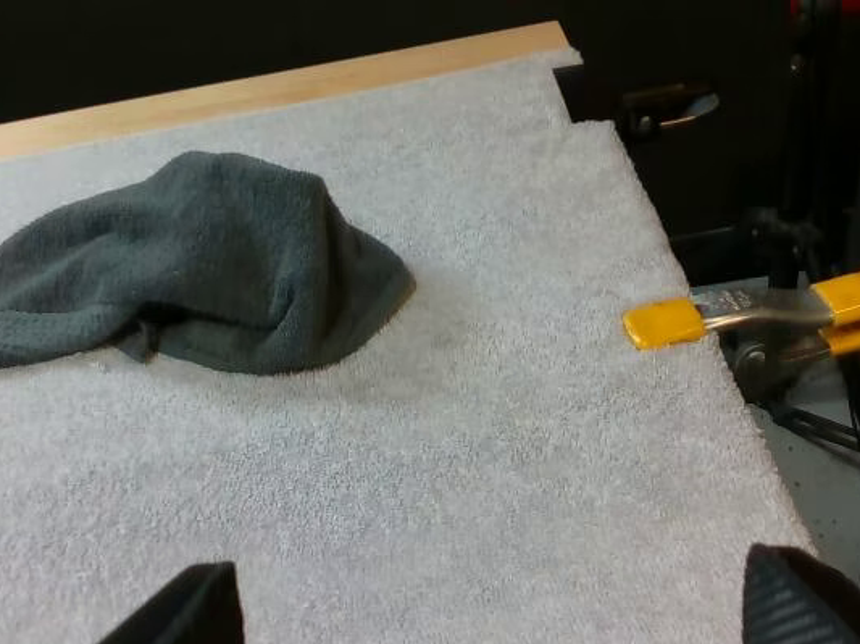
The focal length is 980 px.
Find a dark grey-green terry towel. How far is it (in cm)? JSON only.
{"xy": [226, 265], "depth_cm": 46.0}
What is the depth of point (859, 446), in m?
1.07
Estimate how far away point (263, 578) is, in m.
0.38
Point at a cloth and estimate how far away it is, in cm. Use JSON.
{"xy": [488, 523], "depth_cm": 38.8}
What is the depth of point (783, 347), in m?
0.47
